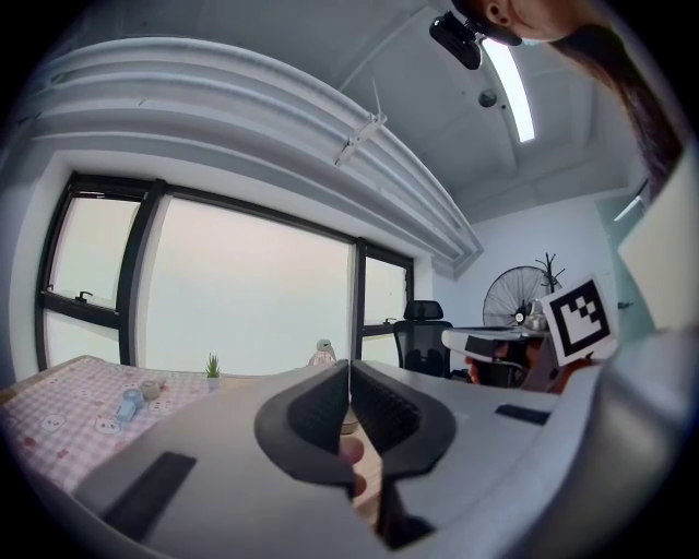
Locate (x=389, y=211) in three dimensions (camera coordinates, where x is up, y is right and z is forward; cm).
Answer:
(65.2, 39.2, 148.9)

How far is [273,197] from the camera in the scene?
975mm

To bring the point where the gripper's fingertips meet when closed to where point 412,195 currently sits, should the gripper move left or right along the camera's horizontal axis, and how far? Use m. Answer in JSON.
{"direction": "right", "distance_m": 0.517}

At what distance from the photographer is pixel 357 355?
1.40 meters

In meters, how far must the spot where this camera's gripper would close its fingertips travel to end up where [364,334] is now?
1.50

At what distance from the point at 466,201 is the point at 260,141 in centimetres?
324.2

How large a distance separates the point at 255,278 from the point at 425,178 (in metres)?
1.42

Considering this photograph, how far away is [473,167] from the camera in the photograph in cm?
200.1

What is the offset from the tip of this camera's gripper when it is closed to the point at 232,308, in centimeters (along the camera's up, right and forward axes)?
(-14.1, -77.3, 83.2)

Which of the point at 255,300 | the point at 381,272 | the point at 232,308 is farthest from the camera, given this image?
the point at 381,272

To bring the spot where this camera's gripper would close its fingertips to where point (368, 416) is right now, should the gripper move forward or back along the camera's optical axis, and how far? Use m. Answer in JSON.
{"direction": "back", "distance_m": 0.027}

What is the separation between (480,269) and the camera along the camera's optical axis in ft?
7.30

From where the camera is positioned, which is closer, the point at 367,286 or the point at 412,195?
the point at 412,195

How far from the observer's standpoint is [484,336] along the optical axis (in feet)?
0.49

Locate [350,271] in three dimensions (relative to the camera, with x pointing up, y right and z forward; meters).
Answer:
(0.074, 0.014, 1.577)

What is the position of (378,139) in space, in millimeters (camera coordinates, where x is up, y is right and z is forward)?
(790, 168, 755)

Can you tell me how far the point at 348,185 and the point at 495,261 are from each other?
8.106ft

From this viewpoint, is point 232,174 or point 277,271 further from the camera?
point 277,271

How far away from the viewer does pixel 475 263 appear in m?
2.29

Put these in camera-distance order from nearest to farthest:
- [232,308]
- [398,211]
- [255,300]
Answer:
[232,308] < [255,300] < [398,211]

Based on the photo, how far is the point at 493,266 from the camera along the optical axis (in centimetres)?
206.8

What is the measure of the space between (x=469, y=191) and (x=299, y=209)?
10.156 feet

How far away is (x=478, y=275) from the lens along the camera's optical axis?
223.1 centimetres

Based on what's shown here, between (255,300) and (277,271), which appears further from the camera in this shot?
(277,271)

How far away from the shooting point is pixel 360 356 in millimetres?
1417

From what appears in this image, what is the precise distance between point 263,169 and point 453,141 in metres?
2.47

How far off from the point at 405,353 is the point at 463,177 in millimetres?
3017
